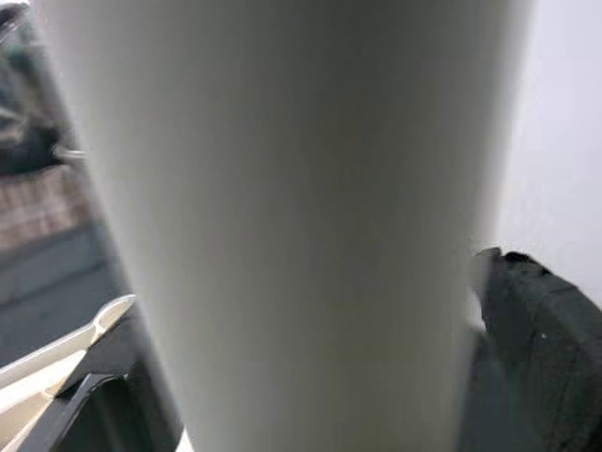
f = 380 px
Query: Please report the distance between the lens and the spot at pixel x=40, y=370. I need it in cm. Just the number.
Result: 37.3
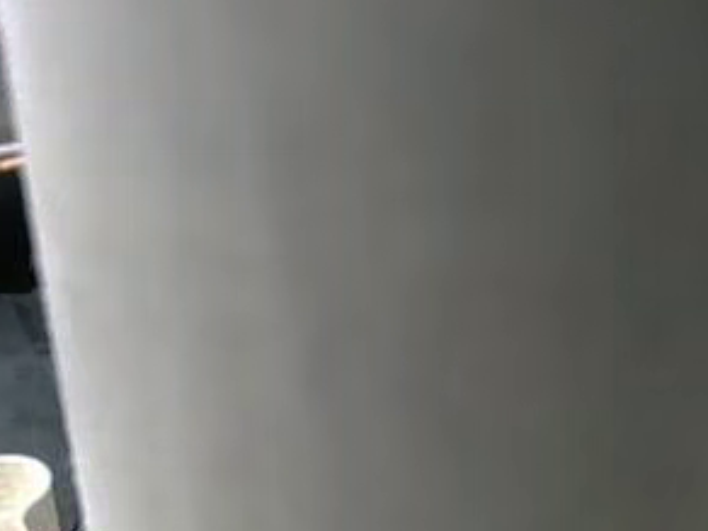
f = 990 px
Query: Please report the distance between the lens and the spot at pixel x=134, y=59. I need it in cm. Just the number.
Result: 4.1
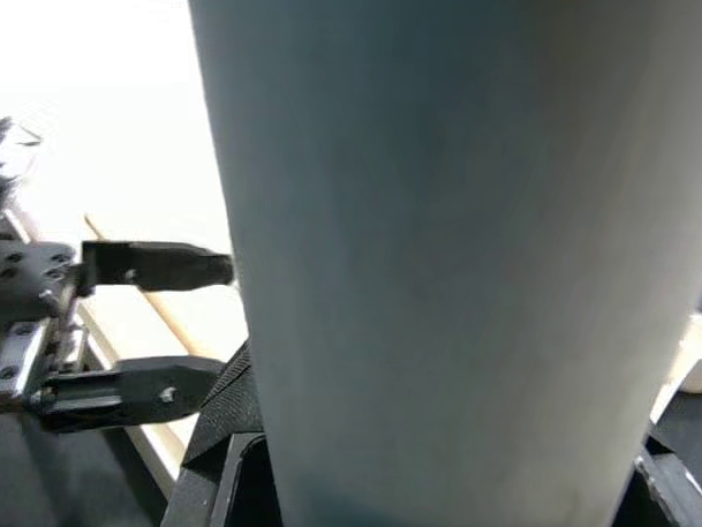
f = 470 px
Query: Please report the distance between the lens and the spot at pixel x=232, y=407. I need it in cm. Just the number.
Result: 7.1
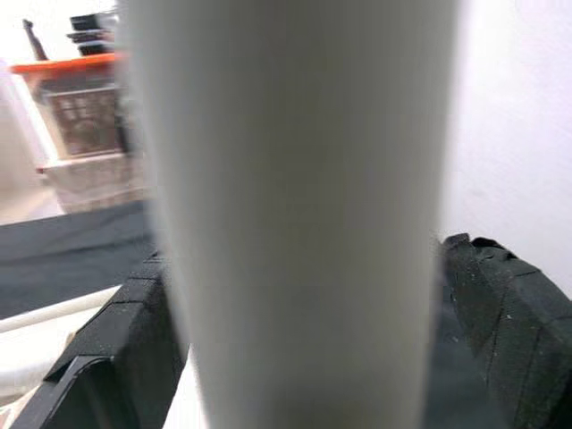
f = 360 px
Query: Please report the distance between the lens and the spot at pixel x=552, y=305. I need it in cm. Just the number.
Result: 6.6
